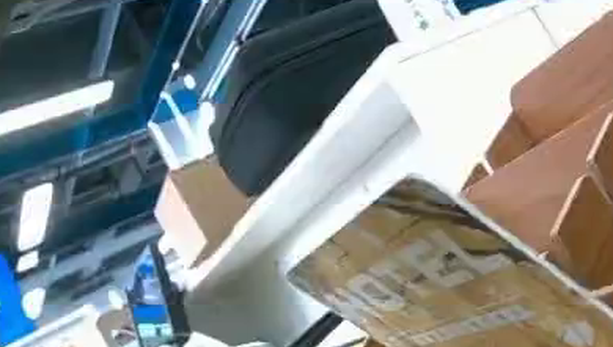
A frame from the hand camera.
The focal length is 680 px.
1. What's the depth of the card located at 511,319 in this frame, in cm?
8.6cm
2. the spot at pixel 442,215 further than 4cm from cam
Yes
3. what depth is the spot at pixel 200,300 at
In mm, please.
1292mm
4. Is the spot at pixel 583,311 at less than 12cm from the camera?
Yes
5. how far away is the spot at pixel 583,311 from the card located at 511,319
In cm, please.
1.3cm
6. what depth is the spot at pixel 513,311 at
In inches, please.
3.3in
